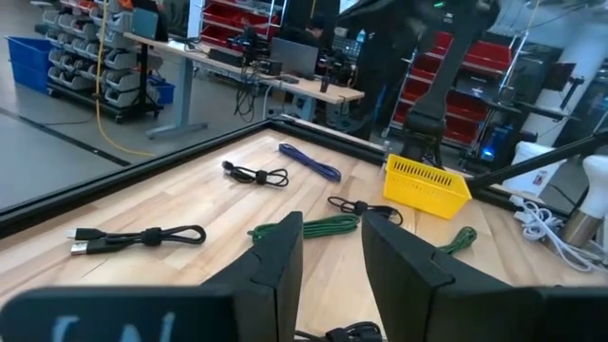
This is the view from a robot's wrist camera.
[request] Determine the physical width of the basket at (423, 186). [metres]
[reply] I'd put it at 0.142 metres.
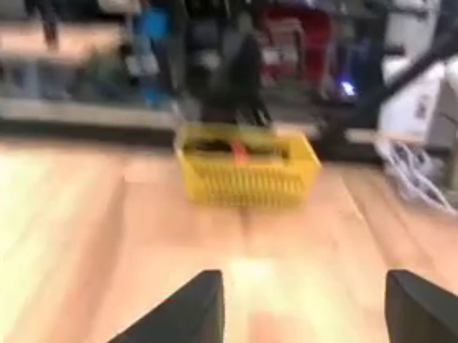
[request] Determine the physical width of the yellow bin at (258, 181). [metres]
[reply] I'd put it at 0.147 metres.
